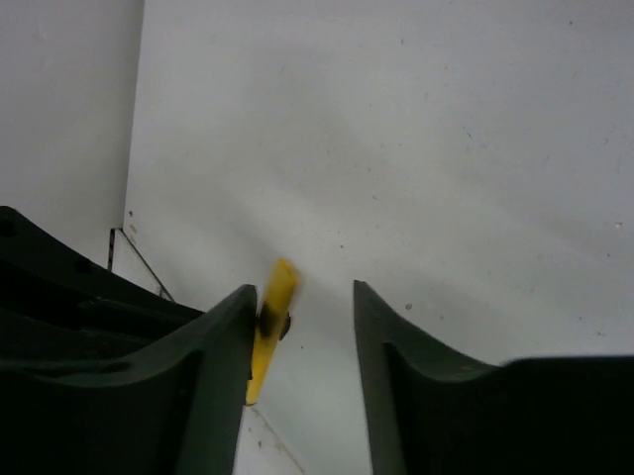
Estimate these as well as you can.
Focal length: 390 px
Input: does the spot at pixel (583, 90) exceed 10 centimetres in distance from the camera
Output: Yes
